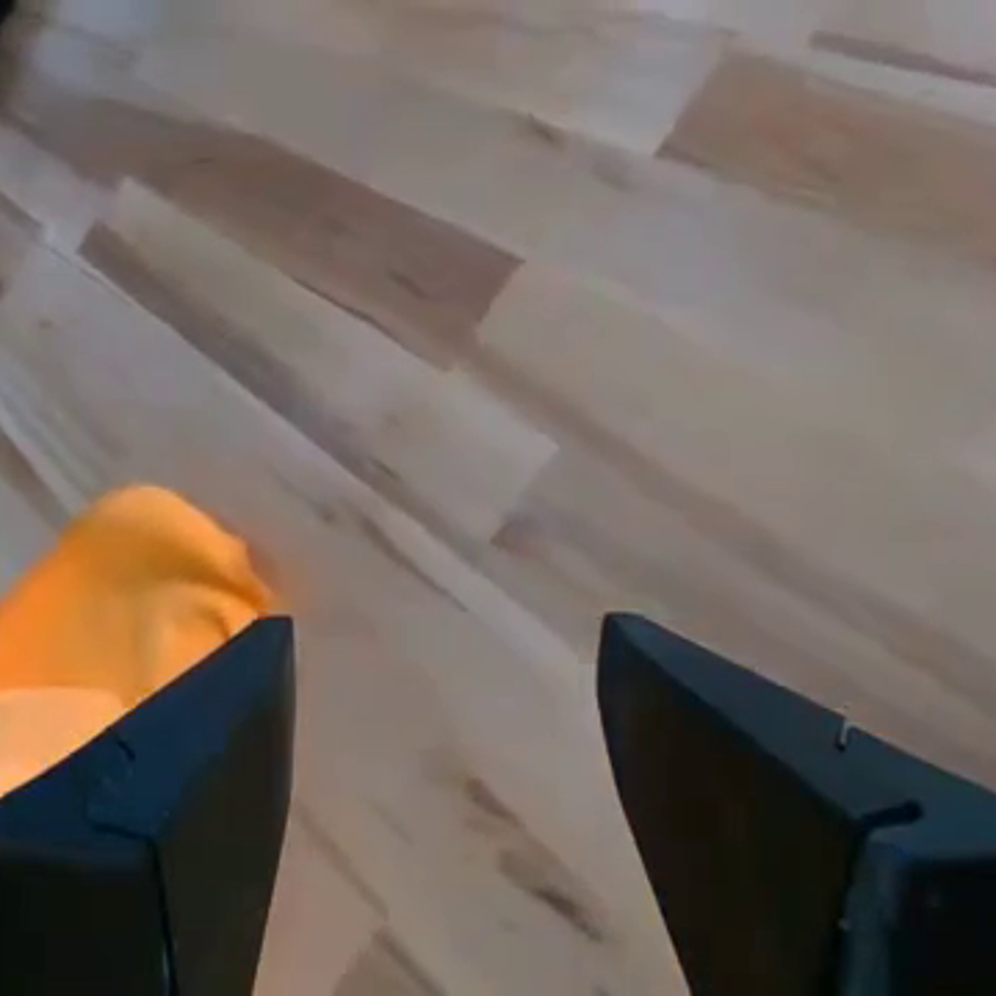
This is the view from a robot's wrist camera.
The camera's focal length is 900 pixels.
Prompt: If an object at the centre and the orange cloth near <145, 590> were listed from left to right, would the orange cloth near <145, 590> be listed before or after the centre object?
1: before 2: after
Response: 1: before

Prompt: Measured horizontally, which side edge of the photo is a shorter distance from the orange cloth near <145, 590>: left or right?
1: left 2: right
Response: 1: left

